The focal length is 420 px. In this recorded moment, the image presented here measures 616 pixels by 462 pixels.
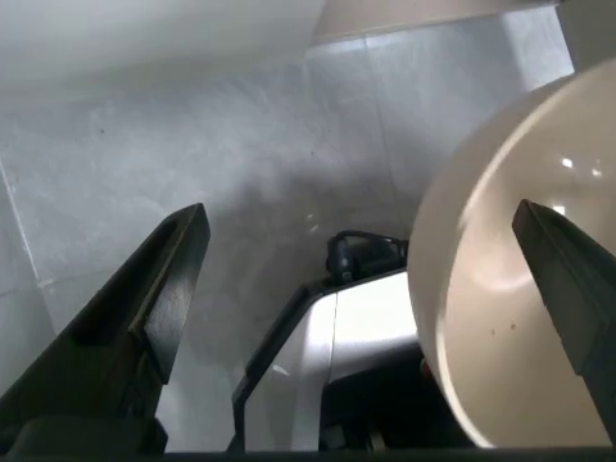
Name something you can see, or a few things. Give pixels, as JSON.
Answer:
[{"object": "bowl", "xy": [488, 334]}]

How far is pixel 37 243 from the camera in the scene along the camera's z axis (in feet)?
2.003

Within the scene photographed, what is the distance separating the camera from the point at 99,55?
38.7 centimetres

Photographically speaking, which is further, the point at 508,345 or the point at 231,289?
the point at 231,289

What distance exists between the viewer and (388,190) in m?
0.676

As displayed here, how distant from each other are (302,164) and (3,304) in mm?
436

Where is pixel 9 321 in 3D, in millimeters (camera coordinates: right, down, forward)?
(-379, 115, 547)

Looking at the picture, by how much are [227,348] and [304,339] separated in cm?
27.7

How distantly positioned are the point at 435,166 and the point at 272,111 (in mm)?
279

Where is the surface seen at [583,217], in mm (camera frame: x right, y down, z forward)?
(112, -6, 161)

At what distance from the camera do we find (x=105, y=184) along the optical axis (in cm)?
61.2

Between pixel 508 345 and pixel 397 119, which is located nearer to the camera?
pixel 508 345

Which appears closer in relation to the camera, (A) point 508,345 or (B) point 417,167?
(A) point 508,345

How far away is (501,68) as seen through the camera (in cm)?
67.1

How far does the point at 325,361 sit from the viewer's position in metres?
0.453

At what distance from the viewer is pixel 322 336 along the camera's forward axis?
0.446 metres

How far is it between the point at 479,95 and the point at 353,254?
39.0 cm

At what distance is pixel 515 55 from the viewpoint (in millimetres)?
672
